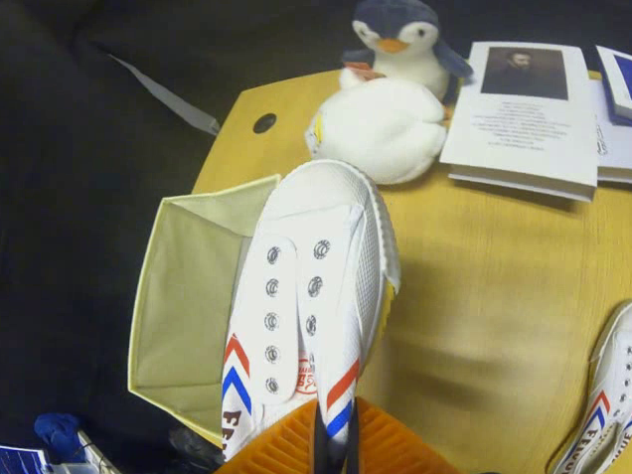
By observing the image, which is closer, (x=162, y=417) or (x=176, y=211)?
(x=176, y=211)

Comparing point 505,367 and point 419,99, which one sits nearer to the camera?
point 505,367

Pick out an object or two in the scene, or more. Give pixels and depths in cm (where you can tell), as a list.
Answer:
- white plush toy [379, 129]: 34.5 cm
- open storage box [189, 290]: 41.1 cm
- penguin toy [397, 38]: 29.7 cm
- white shoe [312, 286]

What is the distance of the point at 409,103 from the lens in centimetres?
33.7

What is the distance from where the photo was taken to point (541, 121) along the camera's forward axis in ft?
0.893

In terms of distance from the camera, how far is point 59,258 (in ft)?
2.399

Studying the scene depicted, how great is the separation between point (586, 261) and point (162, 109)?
117.0cm

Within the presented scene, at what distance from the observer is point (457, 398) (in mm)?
289

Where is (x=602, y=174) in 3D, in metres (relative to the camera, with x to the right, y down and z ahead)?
(0.315, -0.095, 0.253)

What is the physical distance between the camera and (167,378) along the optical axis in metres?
0.352

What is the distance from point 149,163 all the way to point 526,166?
1.020m

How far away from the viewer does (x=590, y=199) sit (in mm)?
236

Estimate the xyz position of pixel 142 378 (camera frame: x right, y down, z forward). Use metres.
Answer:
(-0.215, 0.187, 0.319)

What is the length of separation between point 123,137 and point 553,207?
1076mm

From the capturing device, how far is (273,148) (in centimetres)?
59.8

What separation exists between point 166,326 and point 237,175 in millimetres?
371

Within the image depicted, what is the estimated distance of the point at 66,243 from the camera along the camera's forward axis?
749 mm

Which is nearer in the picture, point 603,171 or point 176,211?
point 603,171
